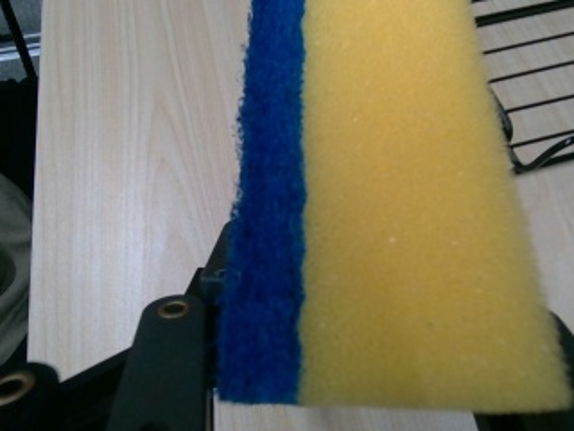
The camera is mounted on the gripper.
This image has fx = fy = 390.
Q1. Can you tell how far pixel column 537, row 216 is from the camera? Reply in plain English.
A1. Around 7.6 inches.

Q2. Can you tell how far pixel column 126, row 185 is from the camera? Reply in plain English.
A2. Around 8.0 inches.

Q3. Can you tell how far pixel column 564, row 38 is from the camera? Reply in plain English.
A3. Around 9.5 inches.

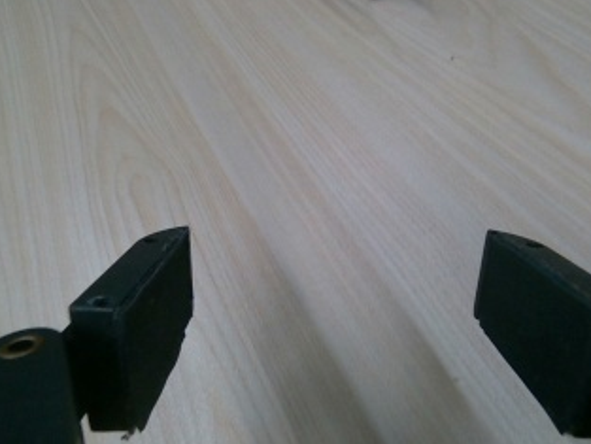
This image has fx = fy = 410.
Q4. Can you tell how far pixel column 246, row 263 is from the camera? Reply in plain English.
A4. Around 5.9 inches.

Q5. Can you tell how far pixel column 429, row 322 is from the camera? Reply in plain English.
A5. Around 5.2 inches.

Q6. Can you tell how far pixel column 191, row 303 is from the camera? Reply in plain English.
A6. Around 3.8 inches.

